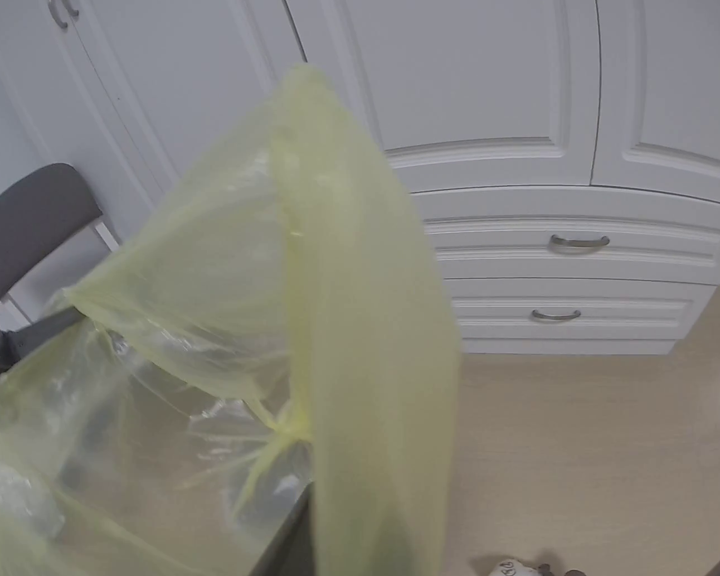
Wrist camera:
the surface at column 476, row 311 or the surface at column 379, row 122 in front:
surface at column 379, row 122
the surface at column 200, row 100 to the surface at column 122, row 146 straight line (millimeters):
244
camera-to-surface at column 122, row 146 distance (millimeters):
473
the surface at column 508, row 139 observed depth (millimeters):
381
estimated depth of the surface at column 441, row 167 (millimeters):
432
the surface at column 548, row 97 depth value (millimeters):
327
